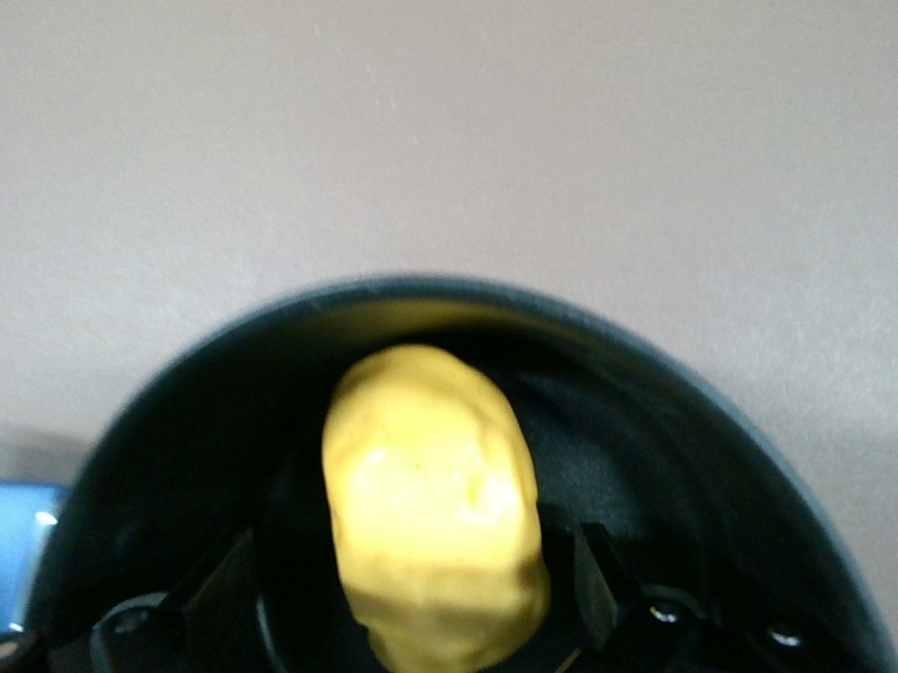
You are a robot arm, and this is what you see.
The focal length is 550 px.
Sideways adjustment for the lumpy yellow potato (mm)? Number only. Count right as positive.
5
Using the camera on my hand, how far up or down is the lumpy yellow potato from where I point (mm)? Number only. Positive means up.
31
